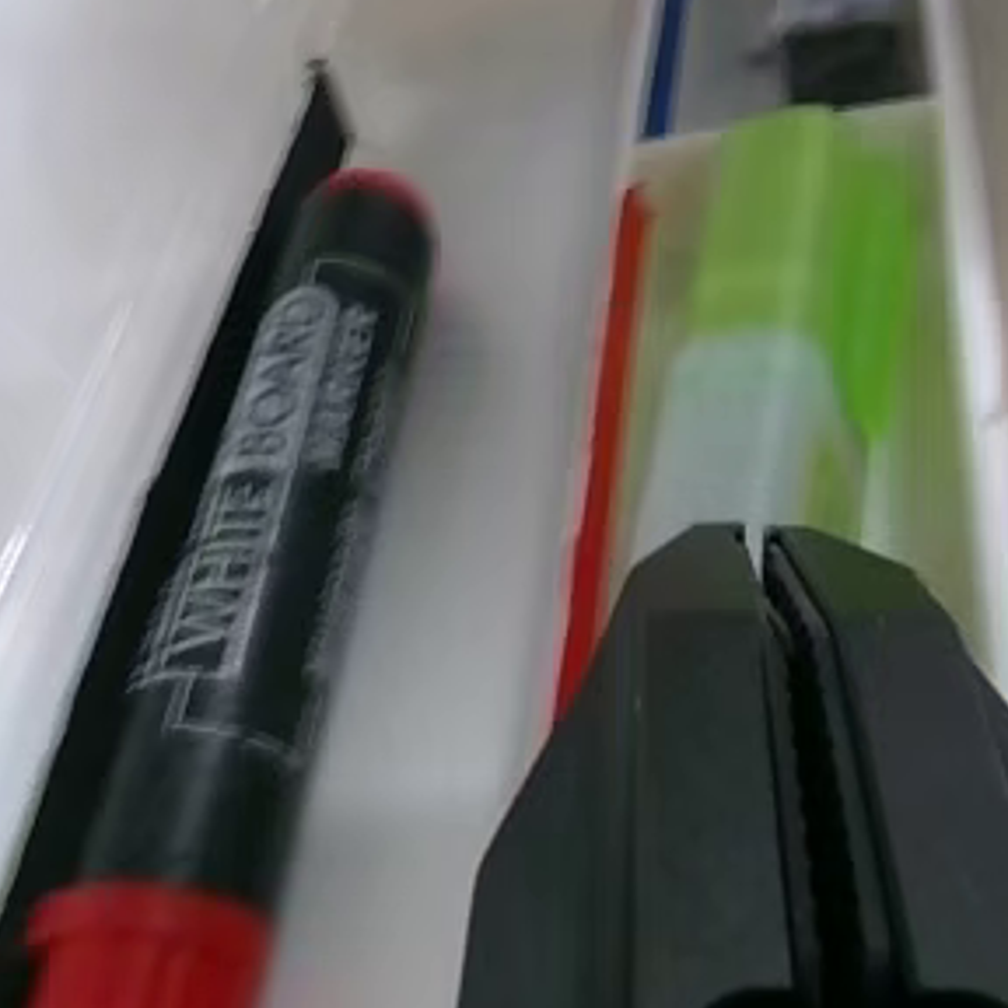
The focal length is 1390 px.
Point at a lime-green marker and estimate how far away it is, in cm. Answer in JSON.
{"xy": [778, 397], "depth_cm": 12.4}
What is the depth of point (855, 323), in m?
0.136
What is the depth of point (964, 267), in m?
0.146
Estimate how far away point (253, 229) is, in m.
0.171
